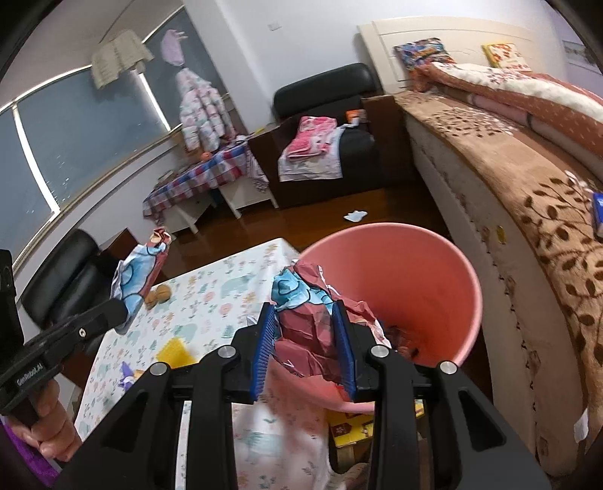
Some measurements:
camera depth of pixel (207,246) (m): 1.7
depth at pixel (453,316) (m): 0.2
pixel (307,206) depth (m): 1.5
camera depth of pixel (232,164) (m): 1.5
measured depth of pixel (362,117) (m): 1.3
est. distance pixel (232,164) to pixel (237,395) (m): 1.6
